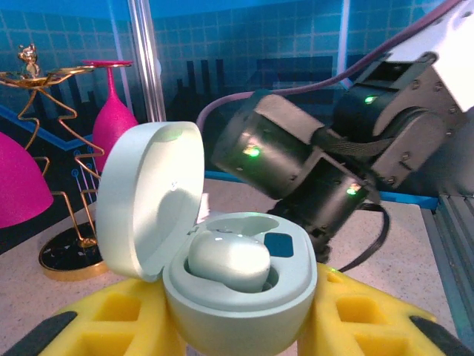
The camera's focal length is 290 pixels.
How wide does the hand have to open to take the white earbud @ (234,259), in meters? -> Approximately 0.012 m.
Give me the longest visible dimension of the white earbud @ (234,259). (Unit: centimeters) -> Approximately 2.0 cm.
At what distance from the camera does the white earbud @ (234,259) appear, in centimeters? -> Approximately 6.6 cm.
